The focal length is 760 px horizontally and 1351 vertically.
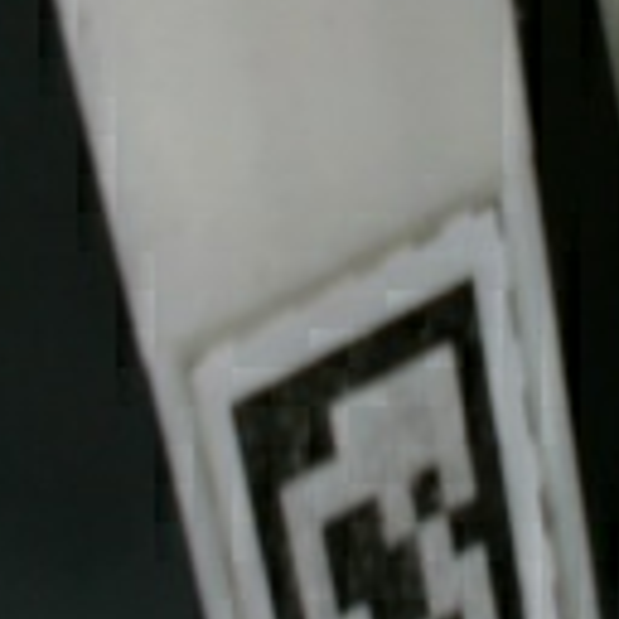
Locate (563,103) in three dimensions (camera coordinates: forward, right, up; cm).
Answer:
(8.3, 2.8, 1.3)

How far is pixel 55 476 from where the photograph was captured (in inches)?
3.71

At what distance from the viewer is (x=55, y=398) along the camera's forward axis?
0.09 meters

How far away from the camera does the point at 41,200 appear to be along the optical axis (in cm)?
9.0

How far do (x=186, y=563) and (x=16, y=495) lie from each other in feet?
0.07

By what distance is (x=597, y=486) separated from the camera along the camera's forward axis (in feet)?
0.29

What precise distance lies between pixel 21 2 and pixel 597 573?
7.5 centimetres

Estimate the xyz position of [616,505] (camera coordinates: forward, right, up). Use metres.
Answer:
(0.089, 0.037, -0.013)

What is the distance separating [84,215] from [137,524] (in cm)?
2.1

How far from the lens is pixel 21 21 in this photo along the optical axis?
0.286ft

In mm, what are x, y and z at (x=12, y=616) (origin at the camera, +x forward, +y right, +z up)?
(97, -36, -21)

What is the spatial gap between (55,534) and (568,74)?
0.220 feet

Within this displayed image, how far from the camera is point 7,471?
3.72 inches

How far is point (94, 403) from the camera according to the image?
0.303 ft

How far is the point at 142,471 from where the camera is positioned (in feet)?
0.31

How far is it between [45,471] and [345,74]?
54 mm

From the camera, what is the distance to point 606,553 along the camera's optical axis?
9.0cm
